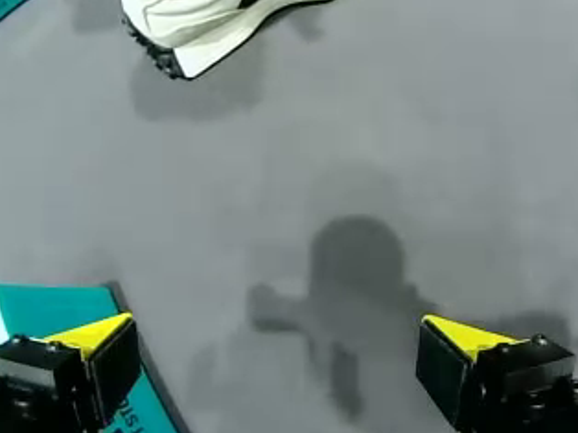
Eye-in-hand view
From this vantage point, how far off is point 319,238 in centimetres? Reply in plain English.
The z-distance from the camera to point 319,238 is 30.1 cm.

How far does point 39,58 lie from the point of view of this shot in centimetres? Reply in plain English.
Point 39,58 sits 35.2 cm from the camera.

Out of point 477,341 and point 416,409, which is closer in? Reply in plain English.
Of point 477,341 and point 416,409, the camera is closer to point 477,341.

quick q: point 74,323 under 40 cm from the cam? Yes or no?
yes

